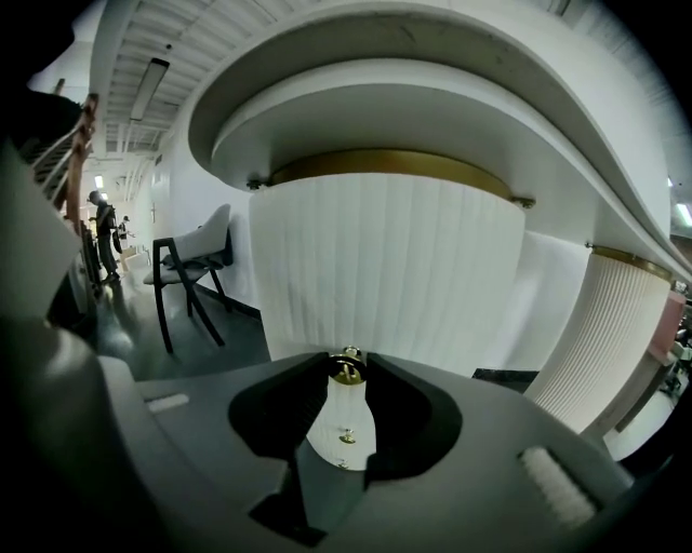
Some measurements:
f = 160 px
Along the viewing direction, how far away is the point at (x=330, y=205) (meters)? Just the number.
0.089
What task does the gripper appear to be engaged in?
The gripper appears to be approaching or inspecting a piece of furniture with fluted white supports, although the exact task is unclear.
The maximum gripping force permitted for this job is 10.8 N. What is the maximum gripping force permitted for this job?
The maximum permitted gripping force is 10.8 N.
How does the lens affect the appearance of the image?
The wide-angle lens visibly curves the scene and leaves the corners dark.
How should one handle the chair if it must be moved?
Lift it rather than dragging it.
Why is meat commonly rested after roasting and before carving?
Resting the meat helps it to retain more of its juices when it is carved.
